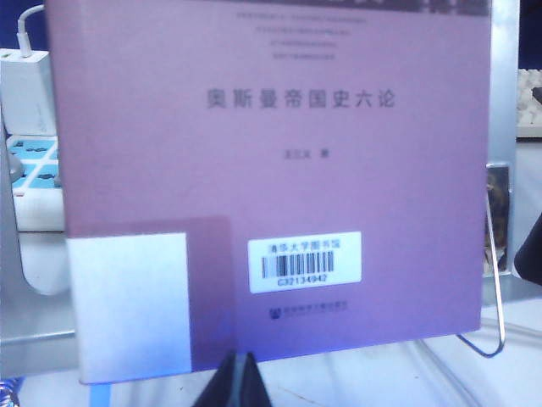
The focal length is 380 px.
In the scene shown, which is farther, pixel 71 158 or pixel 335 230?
pixel 335 230

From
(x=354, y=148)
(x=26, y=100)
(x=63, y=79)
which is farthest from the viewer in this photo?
(x=26, y=100)

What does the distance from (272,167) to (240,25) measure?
0.044 metres

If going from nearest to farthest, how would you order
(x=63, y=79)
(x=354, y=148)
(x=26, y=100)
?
1. (x=63, y=79)
2. (x=354, y=148)
3. (x=26, y=100)

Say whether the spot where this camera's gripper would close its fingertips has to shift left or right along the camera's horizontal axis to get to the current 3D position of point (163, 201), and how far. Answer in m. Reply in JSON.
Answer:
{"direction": "left", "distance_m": 0.027}

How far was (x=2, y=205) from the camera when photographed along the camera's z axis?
0.157m

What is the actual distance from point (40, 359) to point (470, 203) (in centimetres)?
18.6

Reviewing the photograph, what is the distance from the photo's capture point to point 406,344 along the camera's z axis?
9.66 inches

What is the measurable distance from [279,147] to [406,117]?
0.047 metres

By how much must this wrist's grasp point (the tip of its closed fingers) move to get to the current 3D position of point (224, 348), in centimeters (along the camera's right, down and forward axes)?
(-0.9, 1.2, 3.8)

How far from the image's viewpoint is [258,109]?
0.403 feet

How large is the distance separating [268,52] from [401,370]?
19.8 cm

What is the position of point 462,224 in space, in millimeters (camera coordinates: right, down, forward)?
(72, 8, 150)

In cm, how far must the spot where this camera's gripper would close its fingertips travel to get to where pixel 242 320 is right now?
3.8

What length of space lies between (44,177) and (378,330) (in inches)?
13.89

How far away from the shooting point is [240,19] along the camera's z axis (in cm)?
11.7

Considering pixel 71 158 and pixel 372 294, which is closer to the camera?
pixel 71 158

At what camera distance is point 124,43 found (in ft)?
0.369

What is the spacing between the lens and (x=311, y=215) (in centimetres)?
13.3

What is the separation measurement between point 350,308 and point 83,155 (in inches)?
4.07

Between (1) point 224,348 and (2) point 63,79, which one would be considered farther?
(1) point 224,348

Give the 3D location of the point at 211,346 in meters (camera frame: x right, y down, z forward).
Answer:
(-0.023, 0.048, 0.132)

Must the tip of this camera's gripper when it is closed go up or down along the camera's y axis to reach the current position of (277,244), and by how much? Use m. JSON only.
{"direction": "up", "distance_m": 0.024}

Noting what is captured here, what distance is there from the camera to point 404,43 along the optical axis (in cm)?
13.1

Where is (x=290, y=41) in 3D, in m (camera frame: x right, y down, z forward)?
(0.004, -0.051, 0.121)

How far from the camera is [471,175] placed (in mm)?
148

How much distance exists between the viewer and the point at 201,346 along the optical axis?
13.1cm
